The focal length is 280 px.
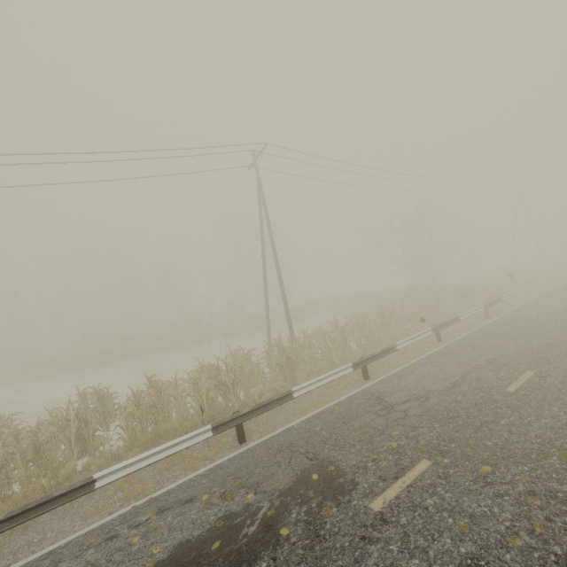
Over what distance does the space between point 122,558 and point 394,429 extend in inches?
220

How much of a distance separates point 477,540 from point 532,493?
4.28ft

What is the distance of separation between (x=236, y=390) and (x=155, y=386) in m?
2.84

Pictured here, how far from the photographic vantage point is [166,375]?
19812 mm

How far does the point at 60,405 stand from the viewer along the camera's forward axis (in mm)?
17641

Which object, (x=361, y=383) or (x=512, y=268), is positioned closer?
(x=361, y=383)

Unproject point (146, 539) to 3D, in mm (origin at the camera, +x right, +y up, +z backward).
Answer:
(-2331, -4353, -4828)

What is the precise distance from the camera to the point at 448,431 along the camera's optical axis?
19.6ft

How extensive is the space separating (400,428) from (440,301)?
43.9 ft

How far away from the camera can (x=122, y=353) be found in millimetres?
29281

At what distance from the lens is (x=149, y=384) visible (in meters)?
11.3

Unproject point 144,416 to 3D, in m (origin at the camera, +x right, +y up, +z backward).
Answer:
(-4.43, -4.26, -9.06)

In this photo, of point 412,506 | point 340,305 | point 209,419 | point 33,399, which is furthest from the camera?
point 340,305

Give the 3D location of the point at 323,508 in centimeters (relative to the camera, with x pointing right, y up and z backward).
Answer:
(66, -368, -464)

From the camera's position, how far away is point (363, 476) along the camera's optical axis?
5.20 metres

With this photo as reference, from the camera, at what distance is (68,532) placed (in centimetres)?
566

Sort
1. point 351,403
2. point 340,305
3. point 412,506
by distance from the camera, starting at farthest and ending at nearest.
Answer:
point 340,305, point 351,403, point 412,506

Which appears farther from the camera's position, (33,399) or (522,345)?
(33,399)

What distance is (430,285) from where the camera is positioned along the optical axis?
81.8ft

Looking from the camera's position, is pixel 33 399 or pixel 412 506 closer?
pixel 412 506

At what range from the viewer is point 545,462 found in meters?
4.70
